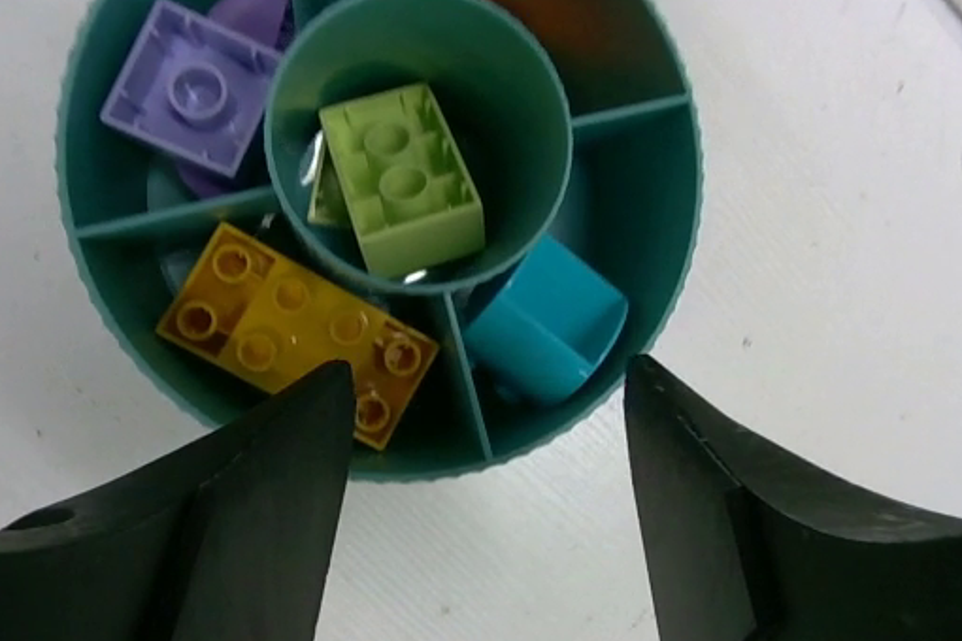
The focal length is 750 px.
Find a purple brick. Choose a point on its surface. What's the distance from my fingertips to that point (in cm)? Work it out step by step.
Where the fingertips would meet: at (488, 375), depth ≈ 14.9 cm
Purple brick: at (191, 89), depth ≈ 17.5 cm
Ahead = object depth - fingertip depth = 17.5 - 14.9 = 2.6 cm
Right of the fingertips ≈ -7.1 cm
Down from the fingertips ≈ -6.4 cm
Straight-line distance = √(ahead² + right² + down²) = √(2.6² + (-7.1)² + (-6.4)²) = 9.9 cm
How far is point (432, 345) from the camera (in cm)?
19.3
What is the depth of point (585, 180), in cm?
25.0
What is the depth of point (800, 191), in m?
0.308
